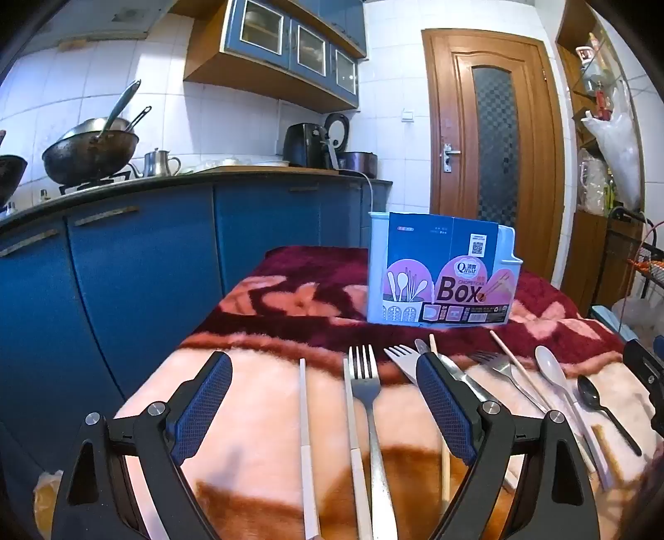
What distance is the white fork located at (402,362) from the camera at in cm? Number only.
19.9
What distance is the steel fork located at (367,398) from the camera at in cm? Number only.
17.1
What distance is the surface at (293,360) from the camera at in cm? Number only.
21.1
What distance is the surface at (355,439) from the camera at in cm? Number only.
13.7
